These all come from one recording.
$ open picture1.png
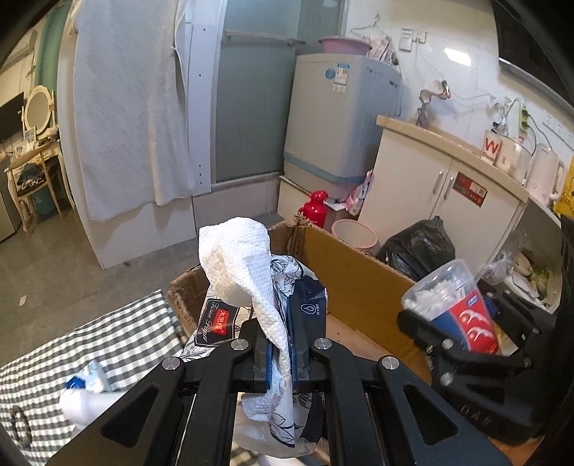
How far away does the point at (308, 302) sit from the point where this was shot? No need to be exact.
5 inches
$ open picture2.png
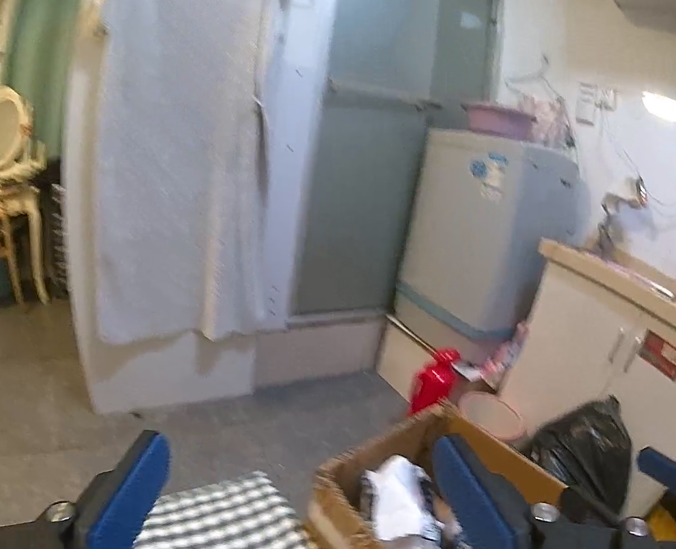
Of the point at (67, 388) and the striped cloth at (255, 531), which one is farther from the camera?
The point at (67, 388)
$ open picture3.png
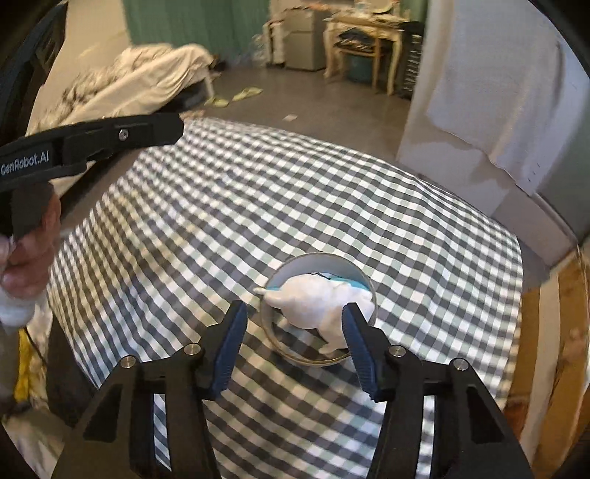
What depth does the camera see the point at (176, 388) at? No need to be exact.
2 inches
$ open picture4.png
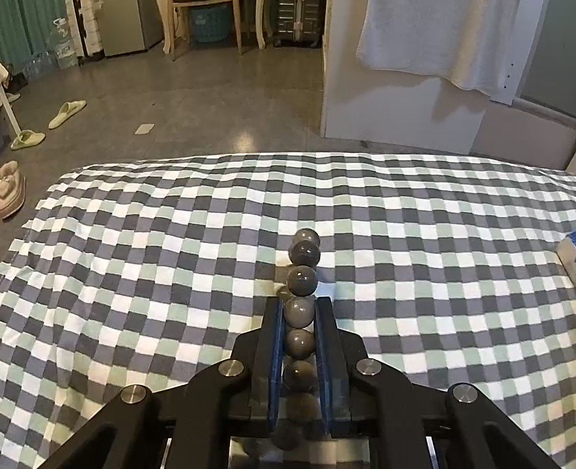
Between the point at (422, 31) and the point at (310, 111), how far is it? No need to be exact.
24 inches
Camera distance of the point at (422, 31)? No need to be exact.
29 inches
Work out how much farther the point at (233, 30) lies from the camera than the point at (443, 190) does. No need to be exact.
67 inches
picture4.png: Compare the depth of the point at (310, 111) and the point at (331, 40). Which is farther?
The point at (310, 111)
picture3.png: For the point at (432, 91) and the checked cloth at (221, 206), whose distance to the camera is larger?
The point at (432, 91)
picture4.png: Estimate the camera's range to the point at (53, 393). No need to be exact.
4 inches
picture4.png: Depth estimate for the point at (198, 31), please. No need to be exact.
75 inches
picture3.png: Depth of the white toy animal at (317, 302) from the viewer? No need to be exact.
5 inches
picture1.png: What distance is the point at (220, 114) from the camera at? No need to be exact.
37 inches
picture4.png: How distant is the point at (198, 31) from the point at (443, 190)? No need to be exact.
93 inches
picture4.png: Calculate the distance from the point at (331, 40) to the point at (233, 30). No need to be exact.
57 inches
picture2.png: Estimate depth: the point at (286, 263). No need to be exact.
50 inches
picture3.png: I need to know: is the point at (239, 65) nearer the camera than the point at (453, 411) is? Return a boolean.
False
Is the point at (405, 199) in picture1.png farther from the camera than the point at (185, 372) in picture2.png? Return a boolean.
False
